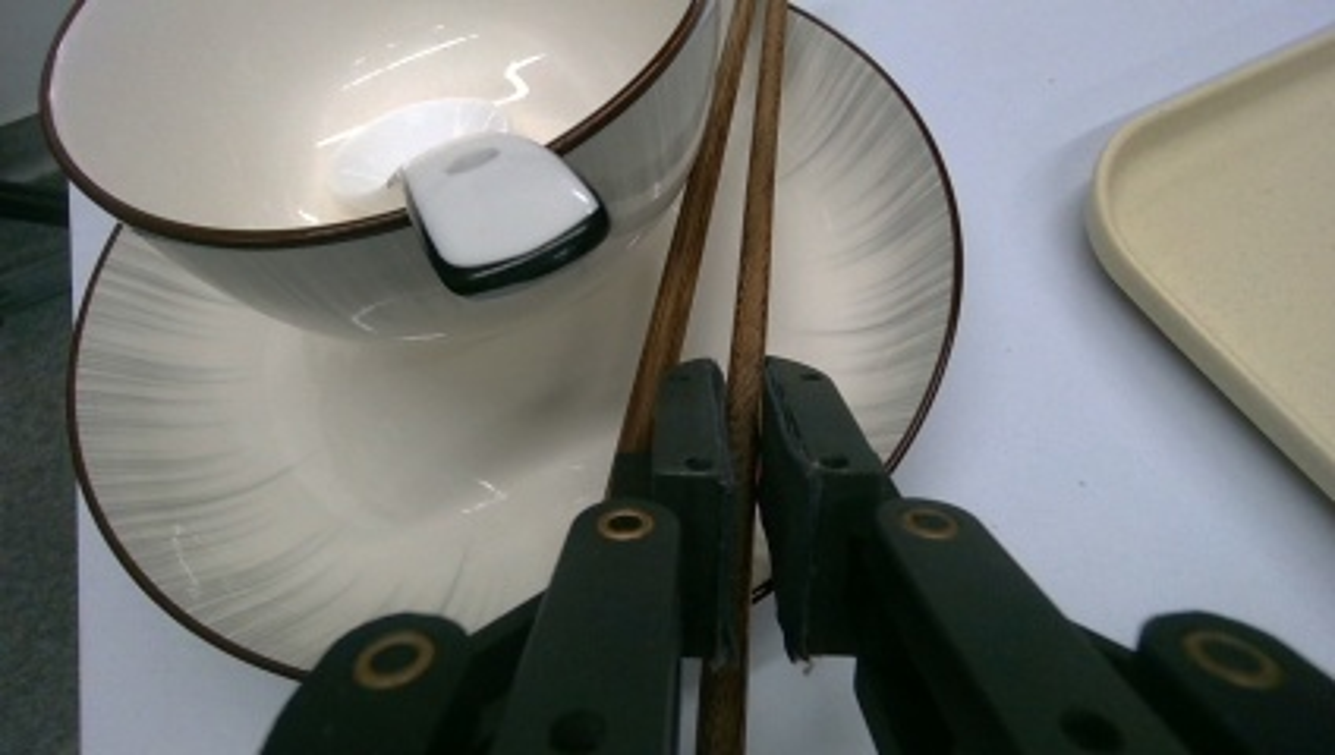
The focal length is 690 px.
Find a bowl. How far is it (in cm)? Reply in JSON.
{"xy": [244, 114], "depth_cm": 14.0}
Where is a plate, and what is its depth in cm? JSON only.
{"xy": [332, 479], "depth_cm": 14.5}
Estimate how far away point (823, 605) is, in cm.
7.7
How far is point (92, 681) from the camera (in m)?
0.138
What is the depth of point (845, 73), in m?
0.160
